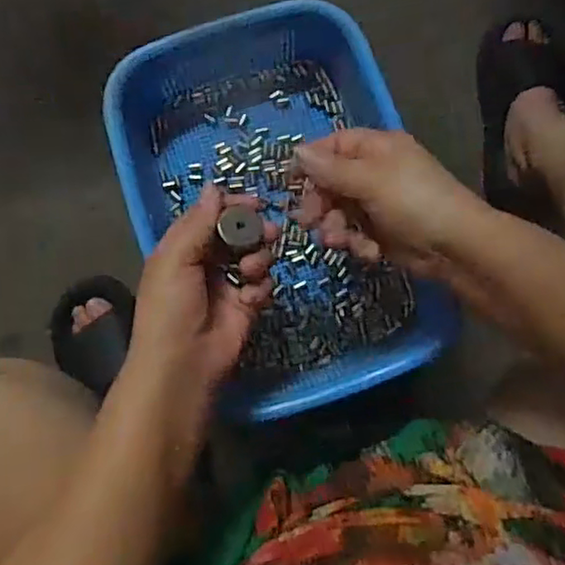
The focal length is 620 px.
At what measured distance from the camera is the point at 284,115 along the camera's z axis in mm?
516

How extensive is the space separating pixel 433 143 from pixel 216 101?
1.513ft

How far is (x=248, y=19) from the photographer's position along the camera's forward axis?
45.6cm

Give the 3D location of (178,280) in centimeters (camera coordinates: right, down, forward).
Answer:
(-6.1, -0.3, 36.9)

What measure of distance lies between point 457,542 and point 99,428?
21.6 cm

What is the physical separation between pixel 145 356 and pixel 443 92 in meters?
0.65

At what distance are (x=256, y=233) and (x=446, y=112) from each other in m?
0.57

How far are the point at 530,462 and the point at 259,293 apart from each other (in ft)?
0.72

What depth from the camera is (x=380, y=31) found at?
897 millimetres

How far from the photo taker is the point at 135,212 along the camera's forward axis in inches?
17.73

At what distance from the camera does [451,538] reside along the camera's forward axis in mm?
389

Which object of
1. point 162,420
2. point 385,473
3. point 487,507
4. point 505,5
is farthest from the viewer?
point 505,5

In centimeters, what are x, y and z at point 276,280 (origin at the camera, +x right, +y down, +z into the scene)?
(-0.5, -0.4, 51.4)

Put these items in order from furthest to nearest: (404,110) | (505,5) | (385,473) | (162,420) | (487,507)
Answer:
(404,110) > (505,5) > (385,473) > (487,507) > (162,420)

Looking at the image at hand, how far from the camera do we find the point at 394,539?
402mm

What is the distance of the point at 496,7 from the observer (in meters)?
0.77

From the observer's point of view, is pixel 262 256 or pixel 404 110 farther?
pixel 404 110

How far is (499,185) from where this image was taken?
776 mm

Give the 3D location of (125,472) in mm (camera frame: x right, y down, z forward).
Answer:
(-88, 104, 368)

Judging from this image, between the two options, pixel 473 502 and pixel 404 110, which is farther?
pixel 404 110

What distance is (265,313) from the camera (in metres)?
0.51

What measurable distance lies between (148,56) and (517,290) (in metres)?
0.31

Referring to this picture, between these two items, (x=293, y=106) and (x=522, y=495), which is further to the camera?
(x=293, y=106)
